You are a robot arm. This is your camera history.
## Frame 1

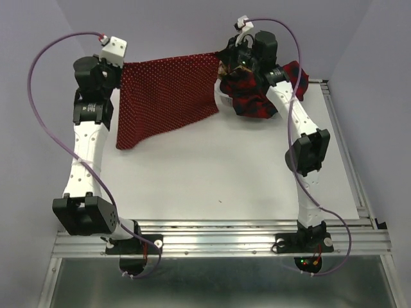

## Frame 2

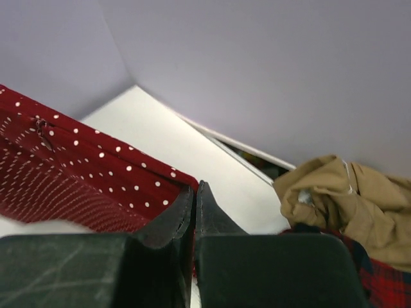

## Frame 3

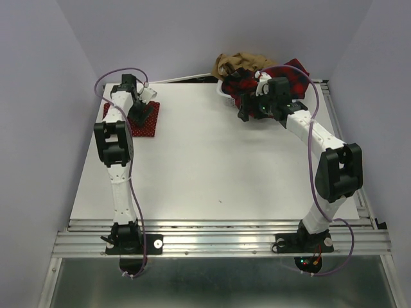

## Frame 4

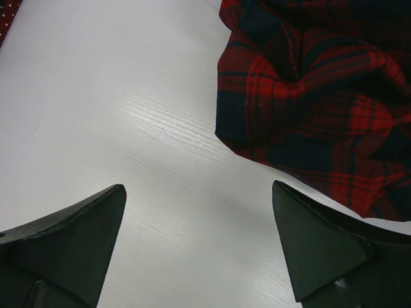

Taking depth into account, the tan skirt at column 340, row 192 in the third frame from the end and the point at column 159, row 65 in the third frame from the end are 483 mm apart.
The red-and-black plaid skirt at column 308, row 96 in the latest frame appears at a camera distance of 147 mm.
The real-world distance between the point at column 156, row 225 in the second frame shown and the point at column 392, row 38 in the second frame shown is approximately 297 mm.
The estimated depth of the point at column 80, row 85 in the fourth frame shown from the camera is 347 mm.
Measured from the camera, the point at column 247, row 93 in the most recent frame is 161 mm away.
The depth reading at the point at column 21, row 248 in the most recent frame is 67 mm.
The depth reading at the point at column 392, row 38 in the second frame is 252 mm.
